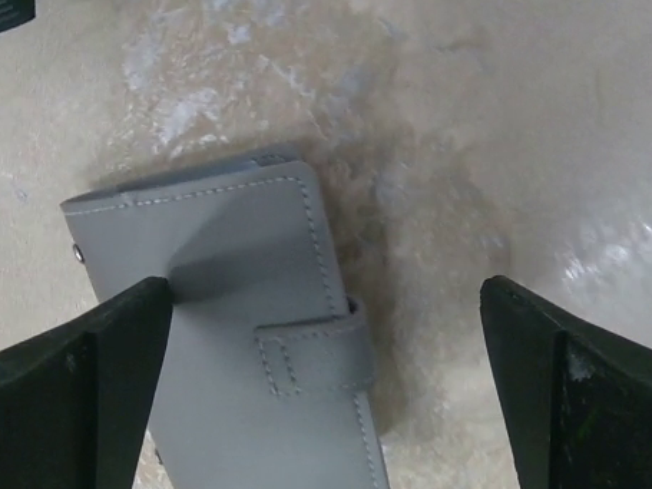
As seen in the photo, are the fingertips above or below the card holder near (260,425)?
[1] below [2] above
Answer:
[2]
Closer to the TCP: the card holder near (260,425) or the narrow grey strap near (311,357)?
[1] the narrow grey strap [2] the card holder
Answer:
[1]
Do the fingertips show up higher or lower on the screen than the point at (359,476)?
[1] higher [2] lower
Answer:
[1]
